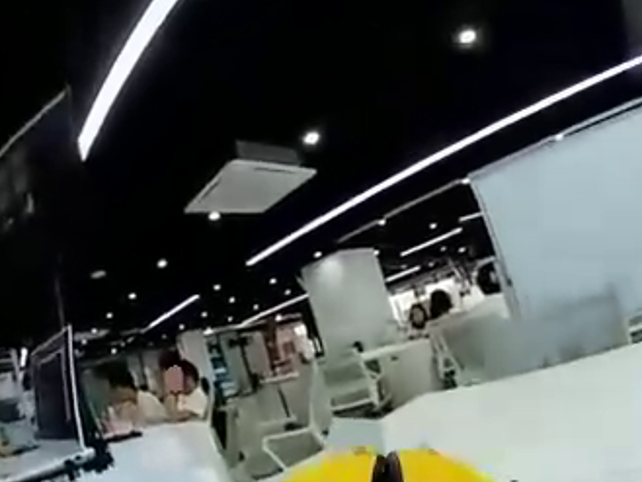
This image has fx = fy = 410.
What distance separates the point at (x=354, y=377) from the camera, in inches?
136.9in.
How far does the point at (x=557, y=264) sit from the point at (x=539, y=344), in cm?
27.3cm.
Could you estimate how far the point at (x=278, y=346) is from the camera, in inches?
206.4in.
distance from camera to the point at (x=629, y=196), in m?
0.972m.
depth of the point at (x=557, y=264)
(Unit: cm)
109.4cm.
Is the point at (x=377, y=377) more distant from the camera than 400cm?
No.
